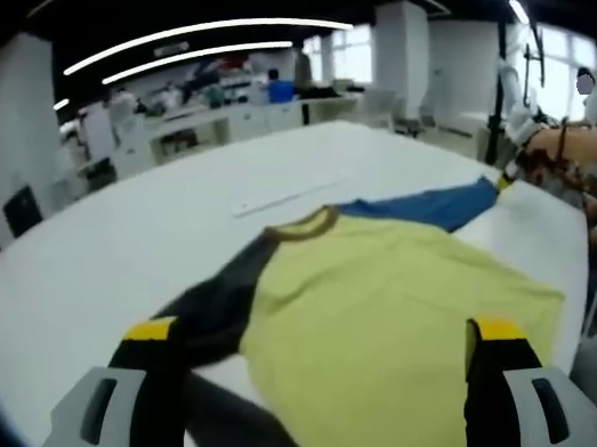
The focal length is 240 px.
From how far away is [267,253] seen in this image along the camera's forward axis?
35.2cm

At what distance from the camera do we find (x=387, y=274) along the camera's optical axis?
29.3 cm

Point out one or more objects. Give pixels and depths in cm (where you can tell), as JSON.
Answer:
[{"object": "white table", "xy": [96, 260]}, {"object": "olive collar", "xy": [304, 224], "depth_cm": 41.1}, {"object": "thin pale strip", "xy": [290, 195], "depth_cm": 50.8}]

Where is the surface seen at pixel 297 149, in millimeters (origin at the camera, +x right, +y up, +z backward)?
(-6, 245, -786)

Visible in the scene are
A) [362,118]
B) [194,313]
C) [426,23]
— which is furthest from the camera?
[426,23]

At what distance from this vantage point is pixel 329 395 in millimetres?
178

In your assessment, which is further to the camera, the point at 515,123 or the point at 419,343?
the point at 515,123

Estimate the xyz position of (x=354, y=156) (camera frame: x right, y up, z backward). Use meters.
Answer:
(0.163, 0.198, -0.686)

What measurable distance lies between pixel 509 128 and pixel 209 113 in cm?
279.1

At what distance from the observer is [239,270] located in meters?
0.32

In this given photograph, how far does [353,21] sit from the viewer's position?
4.13 m

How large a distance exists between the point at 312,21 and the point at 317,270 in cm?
607.3

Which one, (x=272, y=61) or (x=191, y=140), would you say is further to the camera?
(x=272, y=61)

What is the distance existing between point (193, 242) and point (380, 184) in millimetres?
408

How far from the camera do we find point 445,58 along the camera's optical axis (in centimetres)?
317.9

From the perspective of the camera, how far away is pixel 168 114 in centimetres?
444.0

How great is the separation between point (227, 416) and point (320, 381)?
0.306 ft

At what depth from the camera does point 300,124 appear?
2.47 m
